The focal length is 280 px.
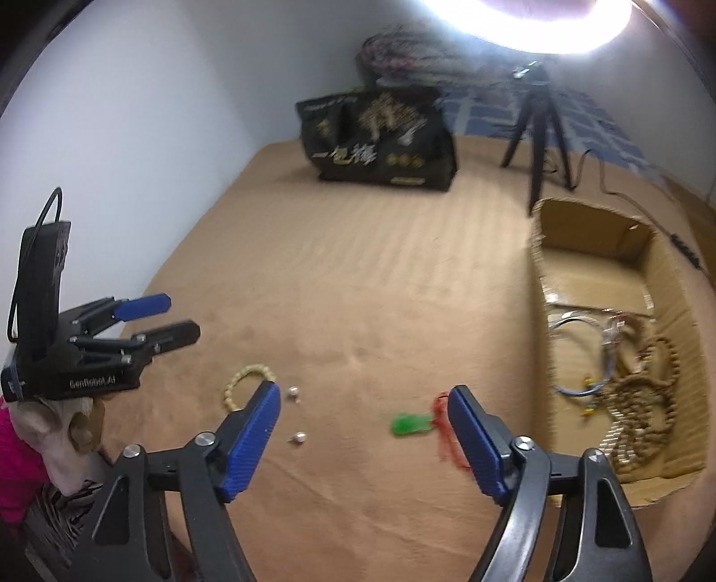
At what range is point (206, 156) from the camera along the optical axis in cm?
46.4

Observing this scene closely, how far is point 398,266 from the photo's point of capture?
0.287m

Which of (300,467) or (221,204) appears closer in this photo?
(300,467)

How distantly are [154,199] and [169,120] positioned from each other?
0.171 metres

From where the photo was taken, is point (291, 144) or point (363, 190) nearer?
point (363, 190)

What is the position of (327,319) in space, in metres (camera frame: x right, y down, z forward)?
(-0.032, 0.009, 0.272)

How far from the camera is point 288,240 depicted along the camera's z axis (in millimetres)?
361

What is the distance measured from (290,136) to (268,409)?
795 millimetres

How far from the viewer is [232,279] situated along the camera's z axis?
13.71 inches

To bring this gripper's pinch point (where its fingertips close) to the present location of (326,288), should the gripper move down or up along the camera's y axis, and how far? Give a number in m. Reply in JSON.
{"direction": "up", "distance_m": 0.061}

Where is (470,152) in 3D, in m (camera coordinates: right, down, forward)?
(0.191, -0.275, 0.393)

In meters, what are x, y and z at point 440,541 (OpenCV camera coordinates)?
(0.058, 0.168, 0.142)

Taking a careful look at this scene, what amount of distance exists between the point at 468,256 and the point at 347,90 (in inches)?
37.45

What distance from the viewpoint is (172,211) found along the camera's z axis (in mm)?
442

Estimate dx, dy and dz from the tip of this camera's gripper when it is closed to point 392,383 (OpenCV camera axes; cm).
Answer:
(2.5, 2.3, 9.2)

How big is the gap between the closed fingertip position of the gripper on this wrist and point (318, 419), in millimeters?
112

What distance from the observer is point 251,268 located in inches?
13.72

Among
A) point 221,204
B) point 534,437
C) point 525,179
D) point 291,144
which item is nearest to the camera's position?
point 534,437

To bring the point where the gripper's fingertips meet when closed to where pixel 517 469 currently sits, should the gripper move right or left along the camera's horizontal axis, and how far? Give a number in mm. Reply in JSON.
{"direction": "right", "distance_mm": 45}

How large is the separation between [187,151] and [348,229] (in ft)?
1.389

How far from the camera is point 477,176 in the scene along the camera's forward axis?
351mm

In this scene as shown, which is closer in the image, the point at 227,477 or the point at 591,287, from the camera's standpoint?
the point at 227,477

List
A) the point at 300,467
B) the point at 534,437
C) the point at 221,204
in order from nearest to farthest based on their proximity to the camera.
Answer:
the point at 534,437 < the point at 300,467 < the point at 221,204

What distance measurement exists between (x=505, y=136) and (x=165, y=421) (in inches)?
30.11

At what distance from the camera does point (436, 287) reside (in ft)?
0.858

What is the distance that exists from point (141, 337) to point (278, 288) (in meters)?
0.185

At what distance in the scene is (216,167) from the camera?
1.635ft
